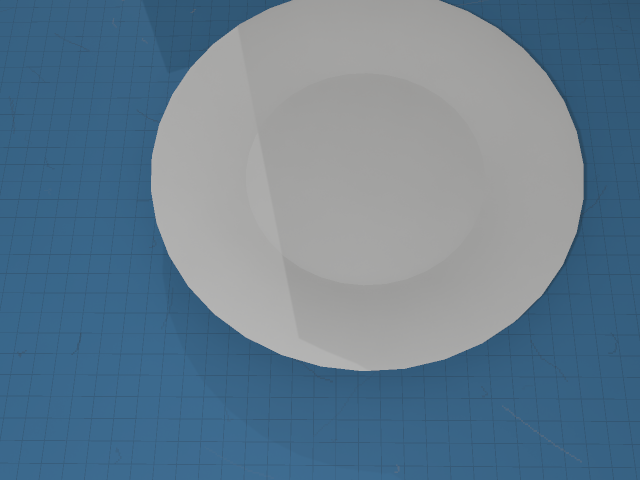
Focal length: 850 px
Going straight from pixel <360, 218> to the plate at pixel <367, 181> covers 20 mm.
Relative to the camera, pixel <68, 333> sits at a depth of 392 mm.
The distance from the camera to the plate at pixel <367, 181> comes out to 416 mm.
